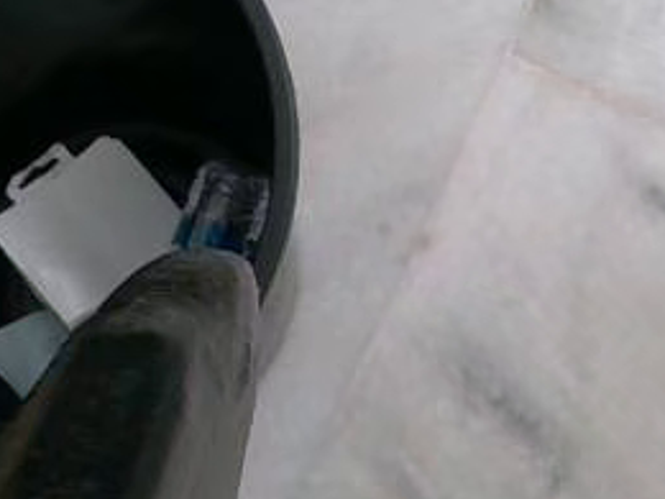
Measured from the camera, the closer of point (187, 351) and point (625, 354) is point (187, 351).
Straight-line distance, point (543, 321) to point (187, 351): 24.6 in.
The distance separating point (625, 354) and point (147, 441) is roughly 25.3 in.
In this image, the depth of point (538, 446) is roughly 26.2 in.
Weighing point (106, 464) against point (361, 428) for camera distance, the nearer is point (106, 464).
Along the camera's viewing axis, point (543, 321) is 26.7 in out.
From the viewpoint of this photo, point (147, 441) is 2.6 in away.
